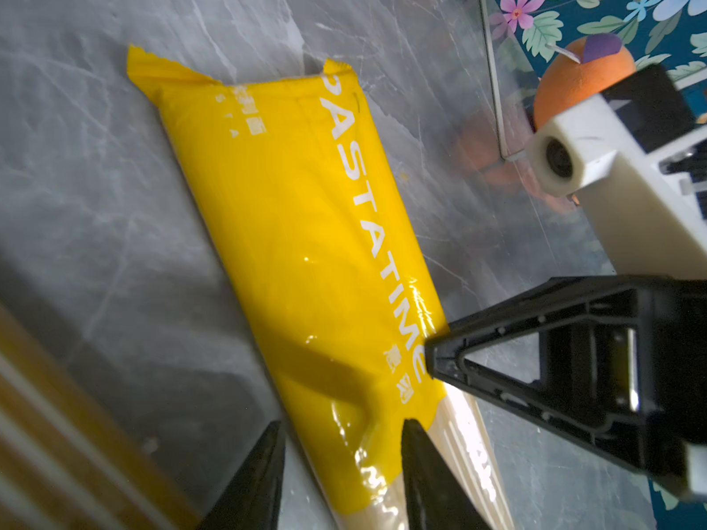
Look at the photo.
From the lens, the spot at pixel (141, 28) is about 10.0 centimetres away.
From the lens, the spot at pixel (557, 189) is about 14.9 centimetres away.
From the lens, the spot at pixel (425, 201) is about 19.8 centimetres away.
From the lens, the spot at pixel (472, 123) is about 27.3 centimetres away.
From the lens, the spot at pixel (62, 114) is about 8.2 centimetres away.
